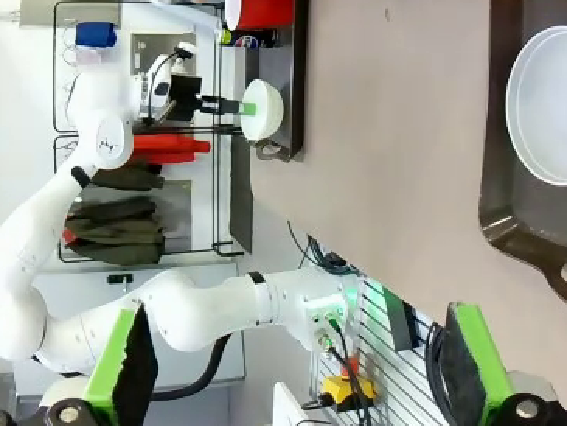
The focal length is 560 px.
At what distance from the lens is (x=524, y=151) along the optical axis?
0.41 metres

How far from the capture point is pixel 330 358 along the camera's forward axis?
1.15m

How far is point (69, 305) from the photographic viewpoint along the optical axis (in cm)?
457.7

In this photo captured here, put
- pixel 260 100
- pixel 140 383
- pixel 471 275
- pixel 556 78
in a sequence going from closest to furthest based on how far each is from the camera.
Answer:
1. pixel 140 383
2. pixel 556 78
3. pixel 471 275
4. pixel 260 100

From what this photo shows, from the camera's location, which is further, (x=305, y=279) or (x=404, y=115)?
(x=305, y=279)

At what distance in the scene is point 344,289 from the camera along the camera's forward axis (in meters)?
1.13

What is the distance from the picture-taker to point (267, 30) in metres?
1.01

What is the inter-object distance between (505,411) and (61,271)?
190.13 inches

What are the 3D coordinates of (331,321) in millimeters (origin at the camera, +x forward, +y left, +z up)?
(1133, -97, -221)

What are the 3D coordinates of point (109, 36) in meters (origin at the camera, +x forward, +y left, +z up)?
(4.035, 1.343, 1.334)

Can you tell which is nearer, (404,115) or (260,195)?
(404,115)

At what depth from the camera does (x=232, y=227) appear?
4851 mm

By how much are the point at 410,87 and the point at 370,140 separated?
12.2cm

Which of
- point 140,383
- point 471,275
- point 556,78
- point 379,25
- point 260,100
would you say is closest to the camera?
point 140,383

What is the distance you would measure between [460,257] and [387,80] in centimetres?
24.9

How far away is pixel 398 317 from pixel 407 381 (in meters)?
0.12

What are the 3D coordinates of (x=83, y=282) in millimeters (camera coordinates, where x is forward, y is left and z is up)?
(4574, 1698, -606)

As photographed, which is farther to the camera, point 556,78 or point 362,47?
point 362,47

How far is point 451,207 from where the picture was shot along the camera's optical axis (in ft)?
1.94

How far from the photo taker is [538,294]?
468 mm

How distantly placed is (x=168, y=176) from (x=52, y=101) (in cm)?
114.9

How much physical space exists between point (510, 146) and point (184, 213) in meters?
4.37

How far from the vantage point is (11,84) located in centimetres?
402.8
